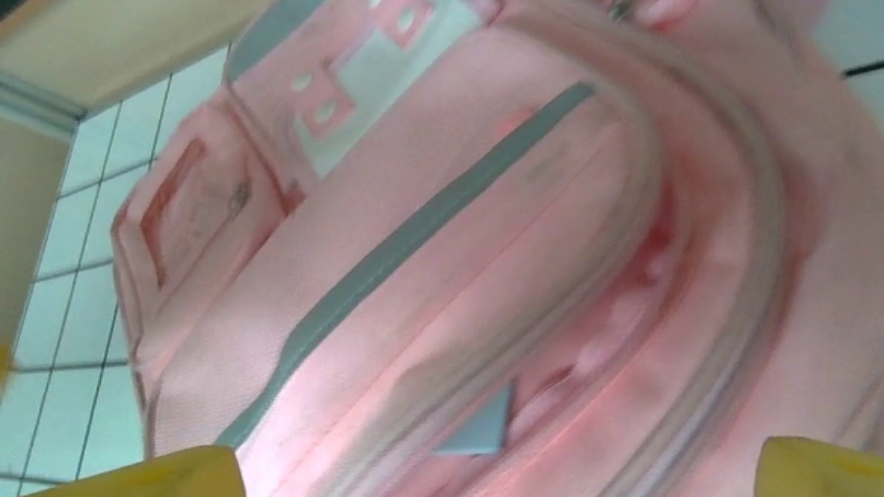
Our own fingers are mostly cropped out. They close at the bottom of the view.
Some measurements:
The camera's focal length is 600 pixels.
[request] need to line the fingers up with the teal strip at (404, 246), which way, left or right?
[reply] Left.
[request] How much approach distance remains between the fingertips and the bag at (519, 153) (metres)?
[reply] About 0.117 metres.
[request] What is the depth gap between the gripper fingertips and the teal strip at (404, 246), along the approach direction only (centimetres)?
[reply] About 10.8 centimetres.
